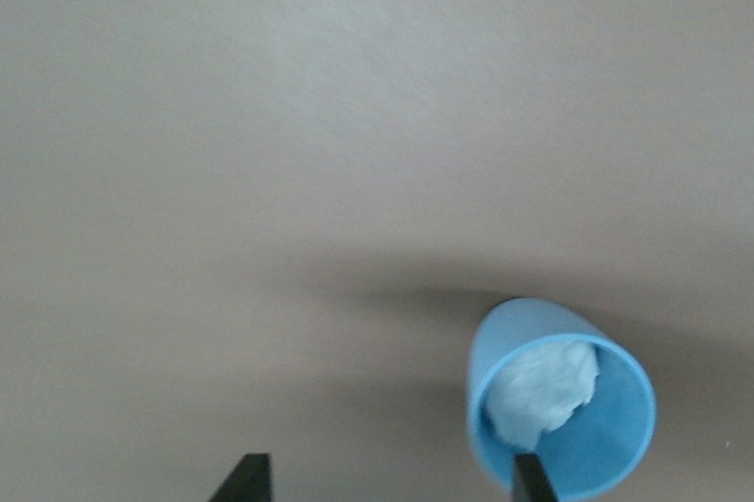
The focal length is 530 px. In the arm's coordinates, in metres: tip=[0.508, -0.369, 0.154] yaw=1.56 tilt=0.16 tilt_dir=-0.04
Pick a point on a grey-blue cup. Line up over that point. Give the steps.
Grey-blue cup: pixel (601, 445)
Going straight down, the gripper lands at: (407, 312)
Gap right in the image: about 0.097 m
Gap up in the image: about -0.047 m
Image right, in the arm's axes = (cos(yaw), sin(yaw)) = (cos(1.56), sin(1.56)) = (0.011, 1.000)
Image up, in the arm's axes = (-sin(yaw), cos(yaw)) = (-1.000, 0.011)
Move = gap right * image right + gap up * image up = 0.097 * (0.011, 1.000) + (-0.047) * (-1.000, 0.011) = (0.048, 0.096) m
Goal = tip + move = (0.508, -0.369) + (0.048, 0.096) = (0.556, -0.273) m
Distance to move = sqrt(0.048^2 + 0.096^2) = 0.107 m
Lined up before the move (within 0.02 m)? 0.107 >= 0.02, so no
